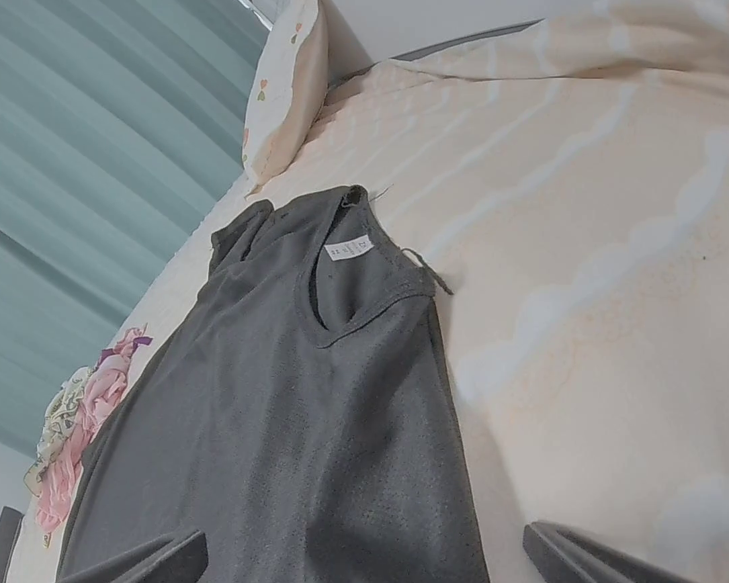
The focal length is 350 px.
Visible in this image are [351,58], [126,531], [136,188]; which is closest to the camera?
[126,531]

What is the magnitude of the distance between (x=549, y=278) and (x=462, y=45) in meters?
0.372

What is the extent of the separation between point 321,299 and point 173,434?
181 millimetres

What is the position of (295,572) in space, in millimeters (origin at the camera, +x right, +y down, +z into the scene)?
(-26, 105, 103)

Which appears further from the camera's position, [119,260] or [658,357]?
[119,260]

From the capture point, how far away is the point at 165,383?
346 millimetres

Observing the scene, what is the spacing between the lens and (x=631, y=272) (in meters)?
0.103

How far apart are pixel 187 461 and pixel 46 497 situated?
58.0cm

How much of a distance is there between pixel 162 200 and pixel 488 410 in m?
1.781

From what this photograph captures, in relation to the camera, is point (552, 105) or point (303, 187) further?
point (303, 187)

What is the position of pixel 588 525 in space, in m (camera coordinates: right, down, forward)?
(0.058, 0.056, 0.066)

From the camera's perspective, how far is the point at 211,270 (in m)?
0.426

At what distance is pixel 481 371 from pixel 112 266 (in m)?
1.950

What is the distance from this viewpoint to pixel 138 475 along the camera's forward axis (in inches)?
9.99

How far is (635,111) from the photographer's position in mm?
152

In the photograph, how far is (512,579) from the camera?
6.7cm

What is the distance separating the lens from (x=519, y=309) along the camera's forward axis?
0.123 m

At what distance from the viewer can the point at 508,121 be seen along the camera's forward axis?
0.238 meters

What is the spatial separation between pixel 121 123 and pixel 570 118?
5.716 ft

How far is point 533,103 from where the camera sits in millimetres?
230

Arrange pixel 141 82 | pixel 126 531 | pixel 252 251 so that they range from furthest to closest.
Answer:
pixel 141 82 → pixel 252 251 → pixel 126 531

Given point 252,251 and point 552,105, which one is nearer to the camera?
point 552,105

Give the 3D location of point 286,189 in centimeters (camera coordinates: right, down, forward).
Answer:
(-11.7, -15.9, 52.8)
